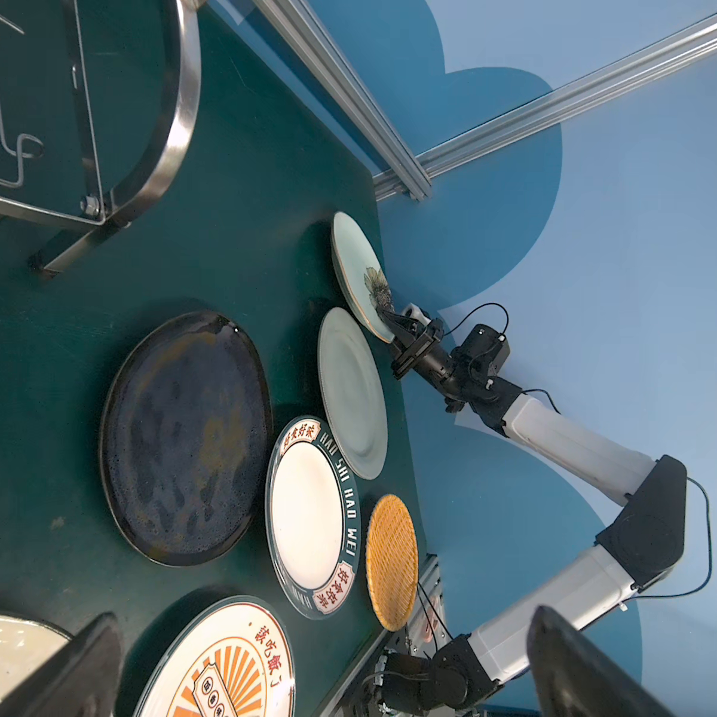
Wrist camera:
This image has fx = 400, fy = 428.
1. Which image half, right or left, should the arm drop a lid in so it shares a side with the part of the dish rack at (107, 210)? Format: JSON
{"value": "left"}
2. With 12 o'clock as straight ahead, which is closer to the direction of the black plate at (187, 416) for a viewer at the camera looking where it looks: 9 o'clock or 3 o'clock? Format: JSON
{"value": "9 o'clock"}
